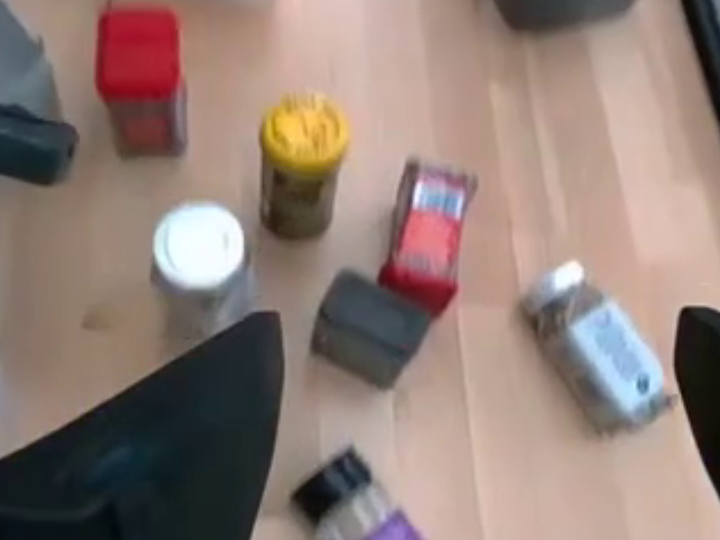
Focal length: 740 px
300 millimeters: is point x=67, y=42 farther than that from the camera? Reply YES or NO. YES.
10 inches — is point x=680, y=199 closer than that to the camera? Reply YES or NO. NO.
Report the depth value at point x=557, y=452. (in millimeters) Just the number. 472
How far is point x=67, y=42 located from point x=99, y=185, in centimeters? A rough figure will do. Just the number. 12
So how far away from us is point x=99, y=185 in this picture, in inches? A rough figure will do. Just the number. 20
